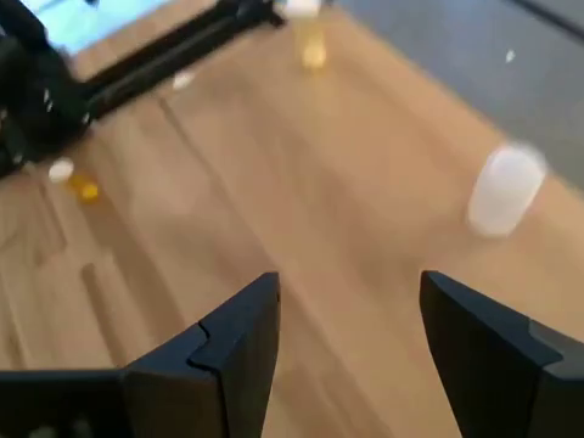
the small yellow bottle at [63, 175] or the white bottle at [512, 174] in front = The white bottle.
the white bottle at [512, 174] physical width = 3.2 cm.
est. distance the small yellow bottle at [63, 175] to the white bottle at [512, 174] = 51.3 cm.
